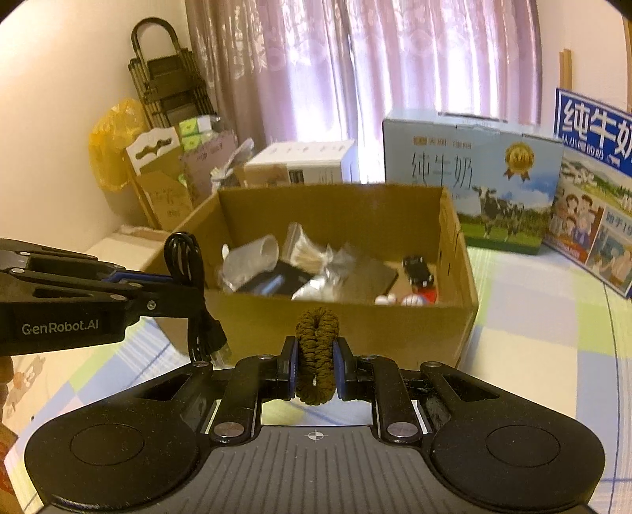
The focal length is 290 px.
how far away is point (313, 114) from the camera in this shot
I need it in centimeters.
136.1 centimeters
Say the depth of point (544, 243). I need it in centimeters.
41.1 centimeters
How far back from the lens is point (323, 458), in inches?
1.9 inches
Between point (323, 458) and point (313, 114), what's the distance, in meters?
1.564 meters
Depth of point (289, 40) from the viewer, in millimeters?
1132 millimeters
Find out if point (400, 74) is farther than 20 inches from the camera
yes
